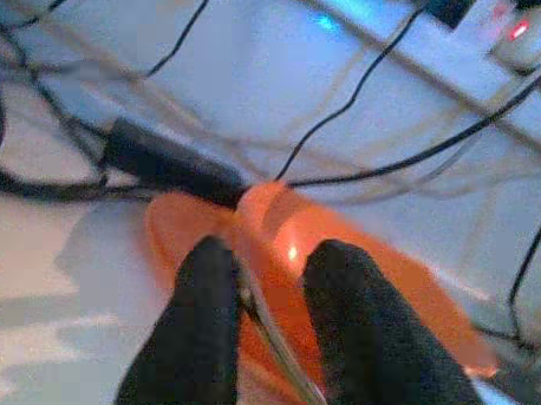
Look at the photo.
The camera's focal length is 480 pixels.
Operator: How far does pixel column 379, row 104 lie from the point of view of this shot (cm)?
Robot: About 48.2 cm from the camera.
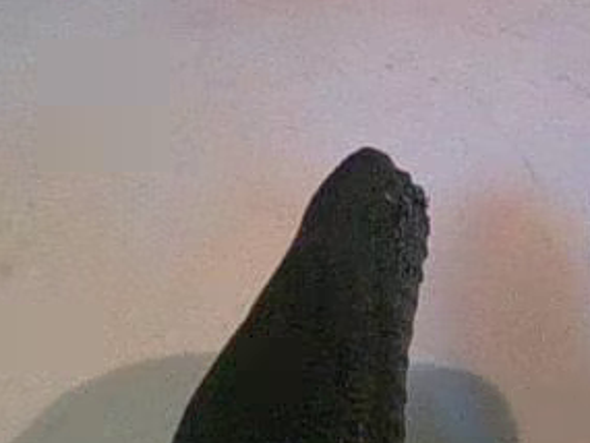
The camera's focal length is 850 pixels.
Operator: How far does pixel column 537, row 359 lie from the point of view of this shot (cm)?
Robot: About 11.9 cm from the camera.
